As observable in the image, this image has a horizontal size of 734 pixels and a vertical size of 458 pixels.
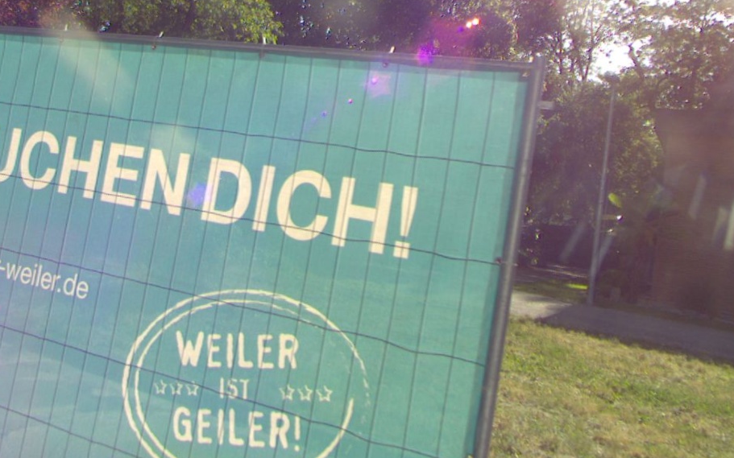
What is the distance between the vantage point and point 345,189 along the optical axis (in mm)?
2726

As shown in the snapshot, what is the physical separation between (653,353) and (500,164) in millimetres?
10060

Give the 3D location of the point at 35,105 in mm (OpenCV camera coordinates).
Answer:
(-1399, -501, 3187)

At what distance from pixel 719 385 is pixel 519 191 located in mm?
8172

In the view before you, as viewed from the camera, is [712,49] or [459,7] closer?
[459,7]

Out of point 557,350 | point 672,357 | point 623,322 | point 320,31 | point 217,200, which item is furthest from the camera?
point 320,31

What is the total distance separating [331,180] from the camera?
9.02ft

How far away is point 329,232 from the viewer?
8.94 ft

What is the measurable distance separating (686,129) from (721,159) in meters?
1.10

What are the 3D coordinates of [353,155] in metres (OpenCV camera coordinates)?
(-0.05, -0.24, 2.72)

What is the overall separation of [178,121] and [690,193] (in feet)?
67.5

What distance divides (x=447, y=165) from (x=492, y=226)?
0.76 feet

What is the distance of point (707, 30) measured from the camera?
4604 cm

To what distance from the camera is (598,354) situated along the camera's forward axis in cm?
1079

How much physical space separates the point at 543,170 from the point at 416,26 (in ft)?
66.7

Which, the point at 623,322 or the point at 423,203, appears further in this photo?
the point at 623,322

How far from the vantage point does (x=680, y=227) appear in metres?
21.6

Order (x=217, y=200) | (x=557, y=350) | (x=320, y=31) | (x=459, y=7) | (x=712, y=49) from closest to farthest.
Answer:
(x=217, y=200) → (x=557, y=350) → (x=320, y=31) → (x=459, y=7) → (x=712, y=49)

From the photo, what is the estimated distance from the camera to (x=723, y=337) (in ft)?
50.9

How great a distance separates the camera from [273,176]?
2.80 m

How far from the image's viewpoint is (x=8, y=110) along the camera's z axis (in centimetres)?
322

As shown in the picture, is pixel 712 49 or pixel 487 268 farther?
pixel 712 49

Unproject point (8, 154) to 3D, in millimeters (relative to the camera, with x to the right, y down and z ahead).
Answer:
(-1529, -303, 3217)
